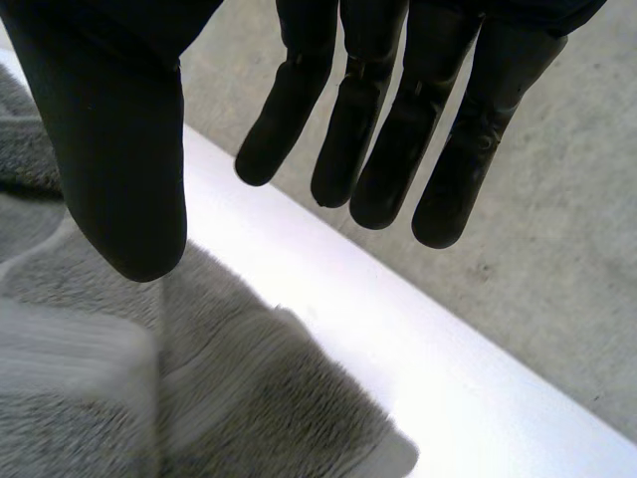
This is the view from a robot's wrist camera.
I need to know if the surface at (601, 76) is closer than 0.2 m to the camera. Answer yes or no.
no
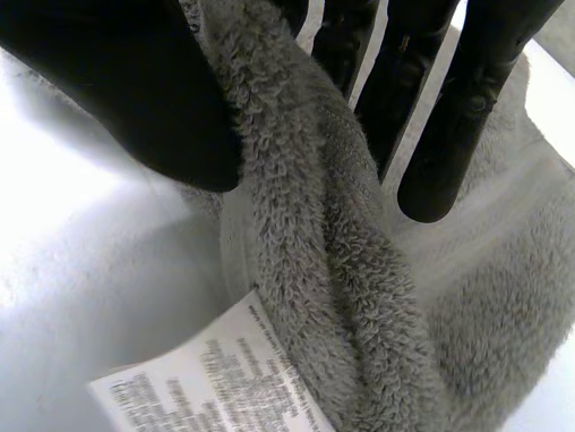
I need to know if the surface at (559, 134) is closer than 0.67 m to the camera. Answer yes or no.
yes
